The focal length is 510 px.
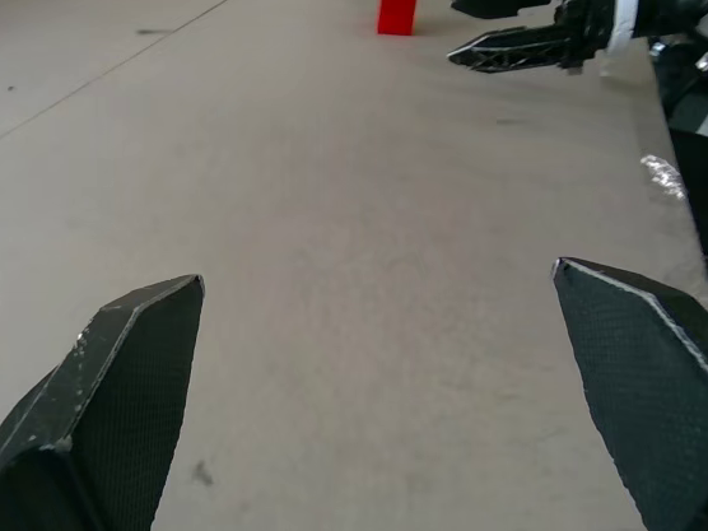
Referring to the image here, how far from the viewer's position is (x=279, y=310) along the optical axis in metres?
0.201

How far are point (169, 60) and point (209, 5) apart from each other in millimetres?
121

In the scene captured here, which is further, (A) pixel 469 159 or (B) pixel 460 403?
(A) pixel 469 159

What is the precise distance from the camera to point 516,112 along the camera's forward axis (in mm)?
323

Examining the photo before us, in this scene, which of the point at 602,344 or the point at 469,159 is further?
the point at 469,159

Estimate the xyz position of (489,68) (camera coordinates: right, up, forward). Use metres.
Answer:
(0.093, 0.136, 0.346)

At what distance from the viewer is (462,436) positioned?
167 mm

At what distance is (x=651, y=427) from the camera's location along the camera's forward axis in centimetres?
7.2

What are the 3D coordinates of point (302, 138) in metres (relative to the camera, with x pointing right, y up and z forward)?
(-0.030, 0.074, 0.292)

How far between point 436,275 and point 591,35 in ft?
0.727

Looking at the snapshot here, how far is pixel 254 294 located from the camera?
205mm

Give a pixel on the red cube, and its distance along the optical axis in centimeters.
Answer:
[396, 5], 40.1 centimeters

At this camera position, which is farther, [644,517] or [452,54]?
[452,54]

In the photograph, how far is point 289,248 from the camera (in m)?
0.226

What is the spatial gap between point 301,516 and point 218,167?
185 mm

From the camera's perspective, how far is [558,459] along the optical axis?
16.3 centimetres

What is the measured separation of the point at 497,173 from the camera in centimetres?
27.6

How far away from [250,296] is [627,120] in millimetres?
267
